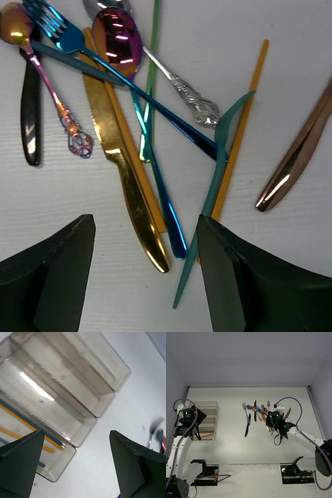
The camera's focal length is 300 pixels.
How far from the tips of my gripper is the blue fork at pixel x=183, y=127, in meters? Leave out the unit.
0.115
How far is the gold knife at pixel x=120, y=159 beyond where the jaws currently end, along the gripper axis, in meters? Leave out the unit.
0.090
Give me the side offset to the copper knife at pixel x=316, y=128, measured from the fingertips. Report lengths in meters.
right by 0.131
